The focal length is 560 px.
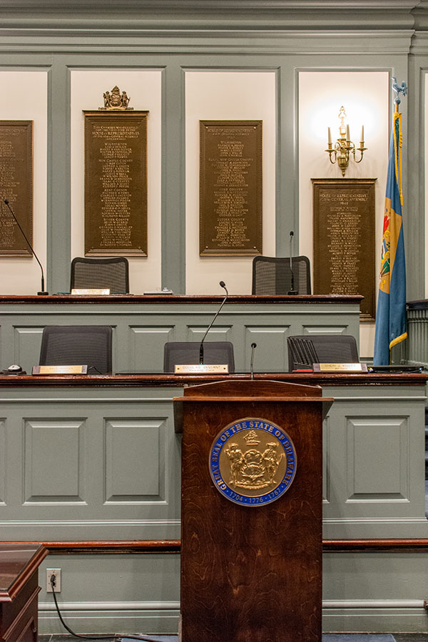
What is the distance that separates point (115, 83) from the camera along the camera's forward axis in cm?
571

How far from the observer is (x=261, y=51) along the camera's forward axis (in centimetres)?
570

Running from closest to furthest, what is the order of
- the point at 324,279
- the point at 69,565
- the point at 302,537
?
the point at 302,537 → the point at 69,565 → the point at 324,279

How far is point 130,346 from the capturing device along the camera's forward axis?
3.86 metres

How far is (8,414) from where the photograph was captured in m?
2.26

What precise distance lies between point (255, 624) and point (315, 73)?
17.8ft

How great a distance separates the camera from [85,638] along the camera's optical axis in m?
2.17

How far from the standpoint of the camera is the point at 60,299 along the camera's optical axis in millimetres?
3840

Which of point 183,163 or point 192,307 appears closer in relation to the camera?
point 192,307

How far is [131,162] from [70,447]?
4043mm

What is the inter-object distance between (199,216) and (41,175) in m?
1.65

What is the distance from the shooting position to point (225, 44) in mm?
5695

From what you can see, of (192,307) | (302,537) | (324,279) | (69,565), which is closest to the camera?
(302,537)

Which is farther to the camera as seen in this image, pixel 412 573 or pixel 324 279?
pixel 324 279

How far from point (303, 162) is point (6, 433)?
4442 mm

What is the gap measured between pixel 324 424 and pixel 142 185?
4.03 metres

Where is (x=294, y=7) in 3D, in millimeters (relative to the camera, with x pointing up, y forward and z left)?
(3132, 5637, -802)

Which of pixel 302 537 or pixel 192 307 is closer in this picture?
pixel 302 537

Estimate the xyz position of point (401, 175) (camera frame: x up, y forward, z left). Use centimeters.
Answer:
(148, 575, -191)

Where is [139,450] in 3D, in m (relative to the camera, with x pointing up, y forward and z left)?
(-0.52, 2.26, 0.30)

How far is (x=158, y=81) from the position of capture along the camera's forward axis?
18.7 ft

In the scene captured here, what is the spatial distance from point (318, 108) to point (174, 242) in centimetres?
201

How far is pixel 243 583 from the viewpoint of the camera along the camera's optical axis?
63.0 inches
